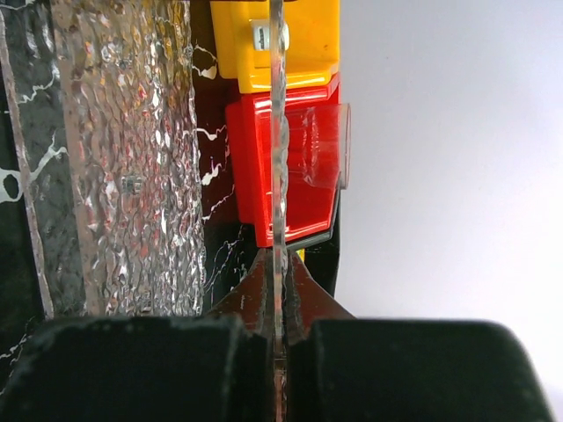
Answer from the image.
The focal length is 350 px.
Operator: I'm trying to figure out how much farther back the point at 348,241 is than the point at 305,294. Any idea, in millimeters?
Robot: ~548 millimetres
Operator: distance camera the point at 300,14
(in millimeters)
Robot: ~355 millimetres
Operator: The point at 379,205 vs the point at 407,58: how much deeper into the scene is the first, in millimeters?
Robot: ~95 millimetres
Operator: From the camera, how far is the point at 252,70, in millimeters?
Robot: ~225 millimetres
Operator: Estimate the camera's range to the point at 359,255. (in millimeters)
Robot: ~649 millimetres
Operator: I'm wondering how far the point at 407,58 is from the point at 348,241. (in millimeters)
Robot: ~319 millimetres
Operator: How far is the point at 359,255 away from the point at 252,70, in millimeters?
Robot: ~484 millimetres
